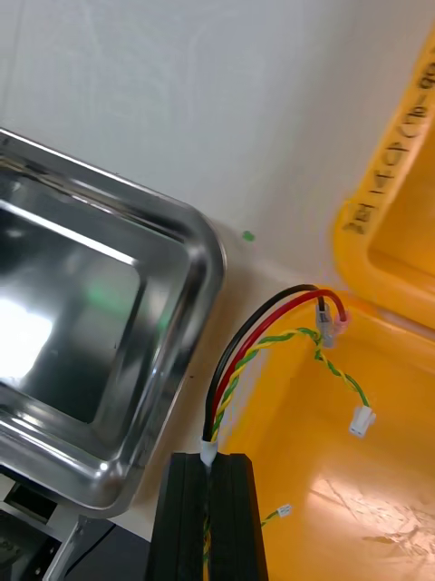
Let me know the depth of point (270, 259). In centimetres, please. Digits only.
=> 23.7
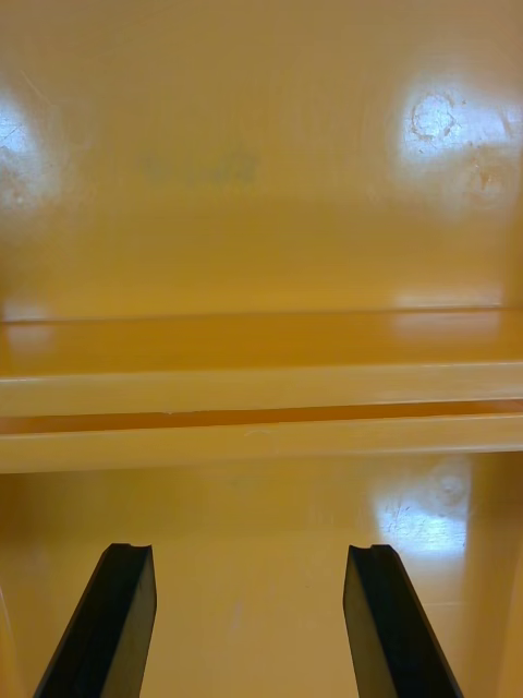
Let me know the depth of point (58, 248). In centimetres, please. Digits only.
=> 19.3
